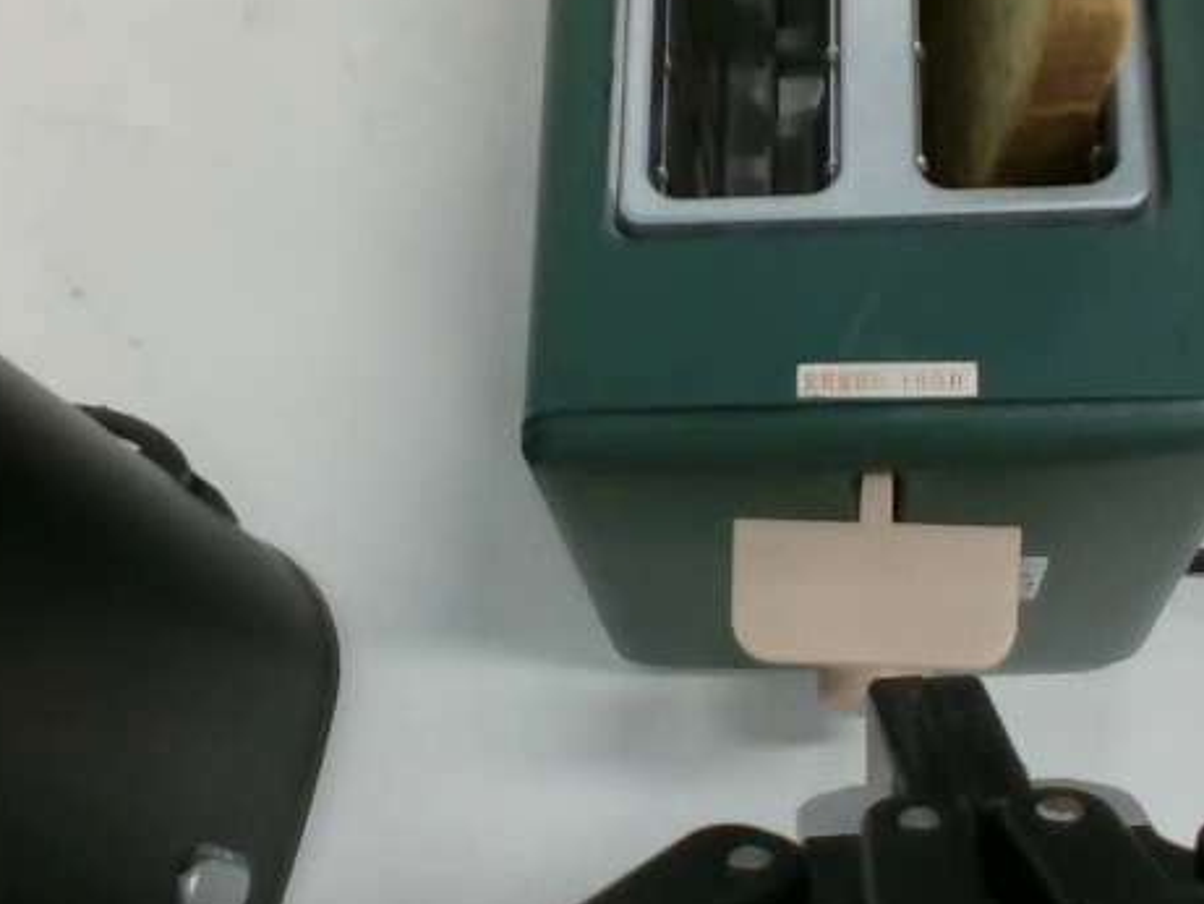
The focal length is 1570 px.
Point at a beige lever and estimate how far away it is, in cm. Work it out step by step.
Location: (876, 597)
Edges: (732, 585), (1019, 585)
Size in the image = 1019 − 732 = 287 px
True size ≈ 5.0 cm
Distance = focal length × true size ÷ size in the image = 1570 × 5.0 ÷ 287 = 27.4 cm
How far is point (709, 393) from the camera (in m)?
0.27
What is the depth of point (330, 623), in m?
0.43
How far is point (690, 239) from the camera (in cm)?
28.4
